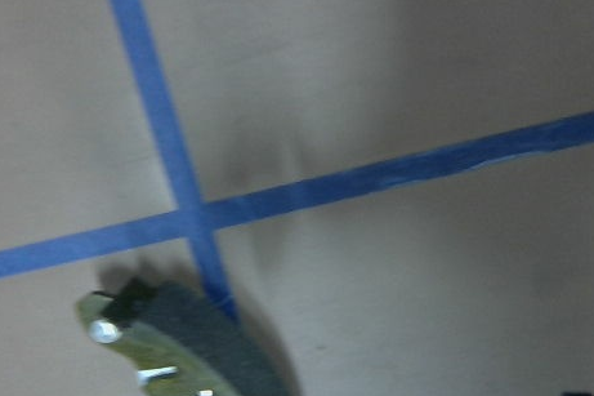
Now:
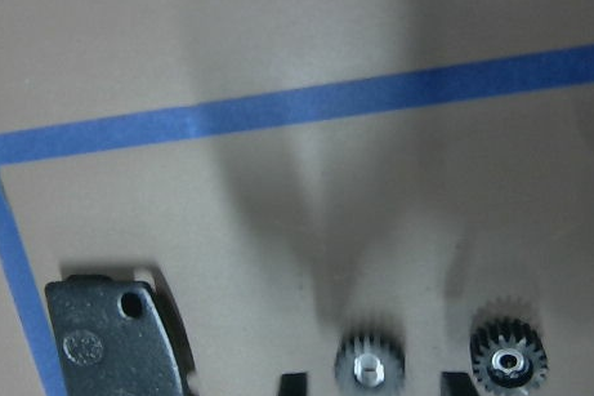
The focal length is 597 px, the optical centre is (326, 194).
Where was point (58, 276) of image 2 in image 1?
out of view
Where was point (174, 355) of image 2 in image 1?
out of view
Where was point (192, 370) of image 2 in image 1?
out of view
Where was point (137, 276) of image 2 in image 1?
out of view
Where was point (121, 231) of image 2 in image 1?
out of view
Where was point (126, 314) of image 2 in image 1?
out of view
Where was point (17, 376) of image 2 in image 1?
out of view
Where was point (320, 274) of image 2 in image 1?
out of view
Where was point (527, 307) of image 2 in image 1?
out of view
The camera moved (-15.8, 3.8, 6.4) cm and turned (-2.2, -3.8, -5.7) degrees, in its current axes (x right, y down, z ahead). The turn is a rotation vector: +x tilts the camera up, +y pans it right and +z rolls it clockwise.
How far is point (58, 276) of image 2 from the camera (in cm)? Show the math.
In image 1: out of view, so can't triangulate
Estimated depth ≈ 19.7 cm
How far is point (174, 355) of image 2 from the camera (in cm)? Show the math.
In image 1: out of view, so can't triangulate
Estimated depth ≈ 19.1 cm
